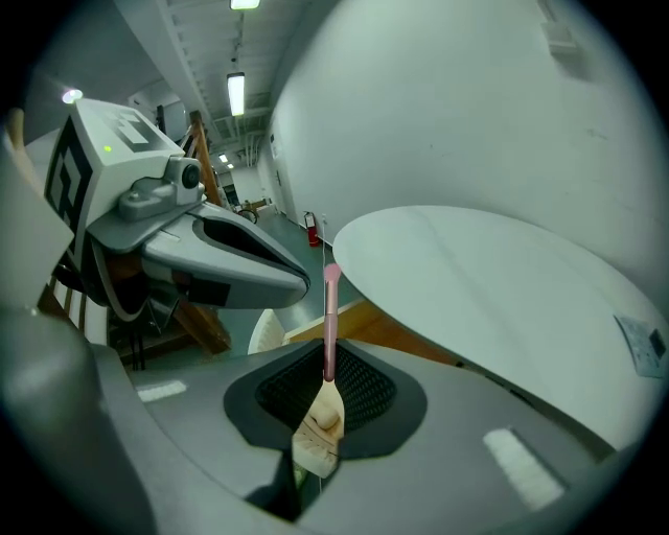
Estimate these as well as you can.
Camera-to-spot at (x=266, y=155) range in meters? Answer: About 3.289 meters from the camera.
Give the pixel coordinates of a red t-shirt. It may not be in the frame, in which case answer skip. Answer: skip
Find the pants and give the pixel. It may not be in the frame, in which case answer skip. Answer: skip
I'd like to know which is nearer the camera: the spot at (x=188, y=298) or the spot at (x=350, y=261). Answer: Pretty sure it's the spot at (x=188, y=298).
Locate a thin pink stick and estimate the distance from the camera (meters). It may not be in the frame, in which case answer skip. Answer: (x=329, y=324), 0.115 meters
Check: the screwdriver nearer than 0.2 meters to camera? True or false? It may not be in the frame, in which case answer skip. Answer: skip
